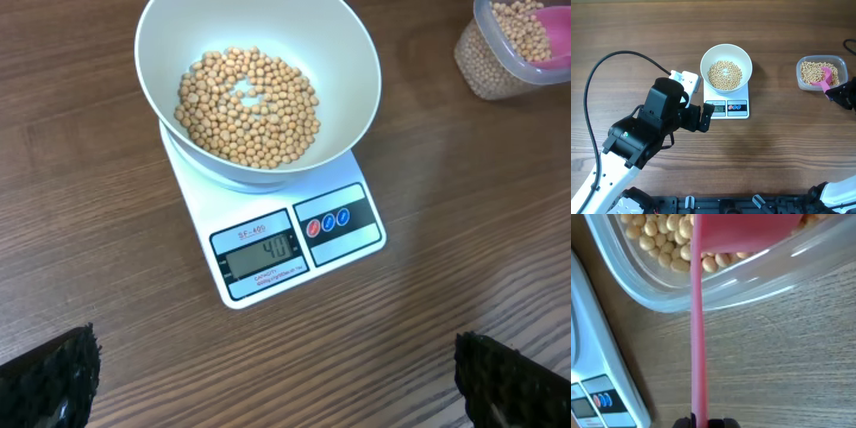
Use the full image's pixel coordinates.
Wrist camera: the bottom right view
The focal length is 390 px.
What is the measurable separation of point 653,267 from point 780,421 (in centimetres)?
12.8

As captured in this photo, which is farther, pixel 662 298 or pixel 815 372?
pixel 815 372

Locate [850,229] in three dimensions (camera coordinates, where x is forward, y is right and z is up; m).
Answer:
(0.086, 0.031, 0.021)

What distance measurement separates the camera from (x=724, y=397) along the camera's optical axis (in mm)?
261

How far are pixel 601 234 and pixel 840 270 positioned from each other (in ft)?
0.35

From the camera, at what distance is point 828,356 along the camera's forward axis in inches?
7.51

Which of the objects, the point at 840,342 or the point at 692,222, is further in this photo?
the point at 840,342

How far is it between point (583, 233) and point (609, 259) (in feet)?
0.60

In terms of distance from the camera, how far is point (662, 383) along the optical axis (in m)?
0.31

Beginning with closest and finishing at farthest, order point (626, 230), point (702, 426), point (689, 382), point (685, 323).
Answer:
1. point (702, 426)
2. point (626, 230)
3. point (685, 323)
4. point (689, 382)

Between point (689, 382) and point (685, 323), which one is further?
point (689, 382)

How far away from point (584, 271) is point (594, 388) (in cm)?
11.1

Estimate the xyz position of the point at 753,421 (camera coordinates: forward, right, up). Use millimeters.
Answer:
(248, 25, -63)

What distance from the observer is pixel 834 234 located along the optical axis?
90 millimetres

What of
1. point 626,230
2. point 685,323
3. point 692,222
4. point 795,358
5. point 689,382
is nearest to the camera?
point 692,222

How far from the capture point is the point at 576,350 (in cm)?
35.4

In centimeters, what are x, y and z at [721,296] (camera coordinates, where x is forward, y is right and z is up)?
(12.4, 0.3, 0.8)

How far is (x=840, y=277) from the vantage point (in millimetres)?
171

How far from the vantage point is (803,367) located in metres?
0.20

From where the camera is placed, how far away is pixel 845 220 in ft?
0.28

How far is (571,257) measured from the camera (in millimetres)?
330

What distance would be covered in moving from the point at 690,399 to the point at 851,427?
0.13 meters

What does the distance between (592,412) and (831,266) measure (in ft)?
1.16
